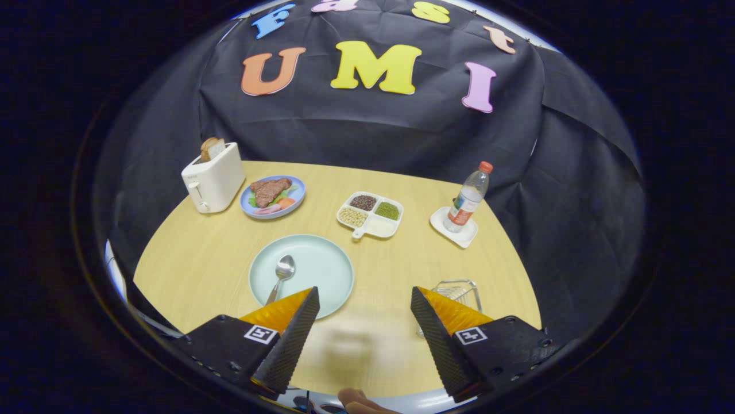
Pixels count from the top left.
How much distance lies between the pale green plate located at <321, 265> and the metal spoon located at <281, 275>, point to point?
A. 90 mm
B. 195 mm
C. 42 mm
-> A. 90 mm
The point at <444, 275> is how far from the red cap located at <486, 167>?
A. 181 mm
B. 305 mm
-> B. 305 mm
Need depth of the pale green plate located at <321, 265> from the camera.
A. 358 mm
B. 619 mm
-> A. 358 mm
how far between the white divided tray located at <376, 227> and the white coaster located at <453, 230>
A. 218 mm
B. 117 mm
-> A. 218 mm
Does the white divided tray located at <376, 227> or the point at <313, 269> sit farther from the camera?
A. the white divided tray located at <376, 227>
B. the point at <313, 269>
-> A. the white divided tray located at <376, 227>
Need to know the nearer one: the white coaster located at <453, 230> or the pale wooden desk located at <395, 270>.
A. the white coaster
B. the pale wooden desk
-> B. the pale wooden desk
What's the depth to the point at <389, 301>?
A. 164 mm
B. 317 mm
C. 84 mm
-> B. 317 mm
Tell me the distance from the viewpoint to the red cap located at <486, 167>.
A. 366 mm
B. 178 mm
C. 1545 mm
D. 752 mm
-> A. 366 mm
